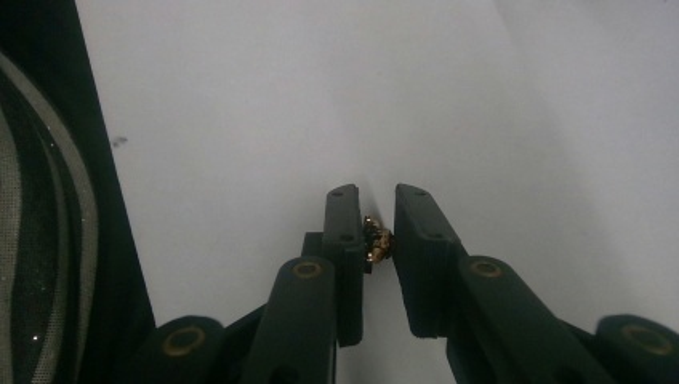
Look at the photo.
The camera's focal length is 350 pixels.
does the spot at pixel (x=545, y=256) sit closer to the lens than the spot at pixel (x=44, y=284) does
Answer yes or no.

Yes

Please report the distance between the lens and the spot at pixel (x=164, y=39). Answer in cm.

12.8

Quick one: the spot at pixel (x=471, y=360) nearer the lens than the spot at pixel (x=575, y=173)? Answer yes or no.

Yes

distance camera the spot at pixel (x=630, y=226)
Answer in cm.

12.2

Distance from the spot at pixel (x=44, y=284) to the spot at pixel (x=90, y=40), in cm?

11.1

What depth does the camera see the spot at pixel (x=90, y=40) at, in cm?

12.7

